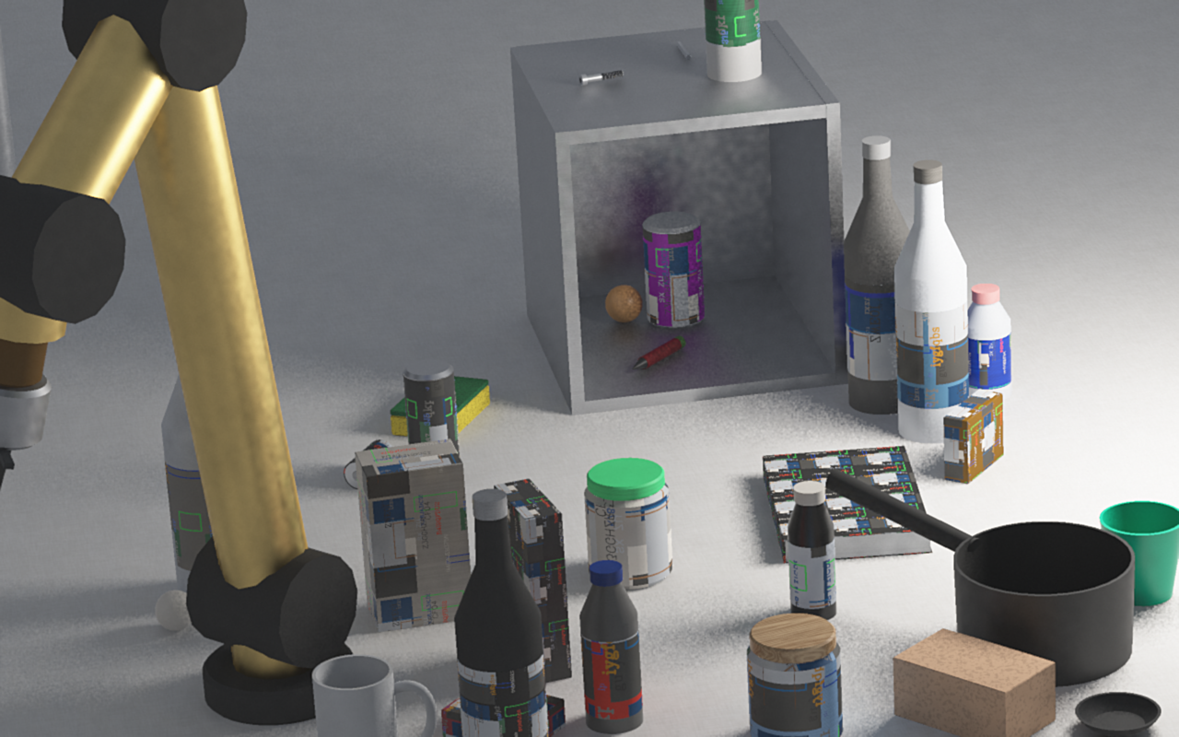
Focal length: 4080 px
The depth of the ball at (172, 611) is 3.99 meters.
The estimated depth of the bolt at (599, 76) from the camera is 4.50 meters.
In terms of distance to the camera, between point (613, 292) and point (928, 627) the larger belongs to point (613, 292).
